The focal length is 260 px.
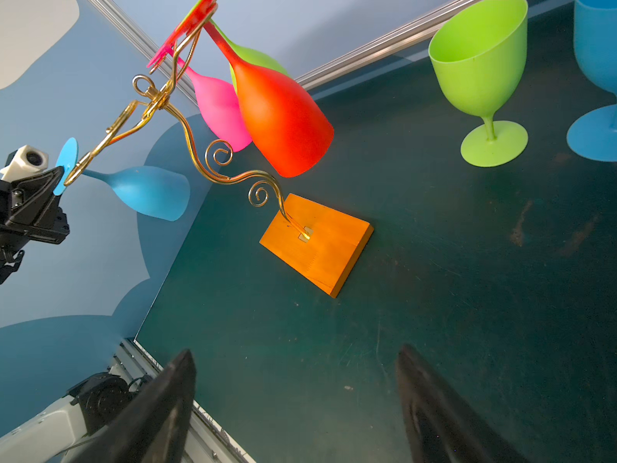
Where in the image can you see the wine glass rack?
(317, 244)

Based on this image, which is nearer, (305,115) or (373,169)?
(305,115)

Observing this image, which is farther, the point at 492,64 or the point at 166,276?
the point at 166,276

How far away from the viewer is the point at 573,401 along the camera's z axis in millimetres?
241

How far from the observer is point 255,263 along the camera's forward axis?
0.549m

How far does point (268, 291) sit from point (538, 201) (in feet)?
1.326

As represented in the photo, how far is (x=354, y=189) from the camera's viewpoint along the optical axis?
48.1 centimetres

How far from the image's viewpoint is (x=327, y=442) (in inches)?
12.99

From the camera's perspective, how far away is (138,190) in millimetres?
374

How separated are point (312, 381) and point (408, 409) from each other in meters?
0.310

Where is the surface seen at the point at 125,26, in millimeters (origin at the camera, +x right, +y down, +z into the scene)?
(-516, -539, 658)

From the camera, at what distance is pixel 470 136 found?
15.53 inches

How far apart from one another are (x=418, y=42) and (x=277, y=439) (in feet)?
2.133

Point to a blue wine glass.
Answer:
[150, 192]

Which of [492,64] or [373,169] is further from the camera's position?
[373,169]

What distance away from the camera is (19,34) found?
52.3 cm

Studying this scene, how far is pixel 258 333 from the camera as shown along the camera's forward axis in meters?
0.461

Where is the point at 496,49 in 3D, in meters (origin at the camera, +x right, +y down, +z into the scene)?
(0.169, -0.155, 0.239)

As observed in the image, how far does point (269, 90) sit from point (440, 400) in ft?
0.821
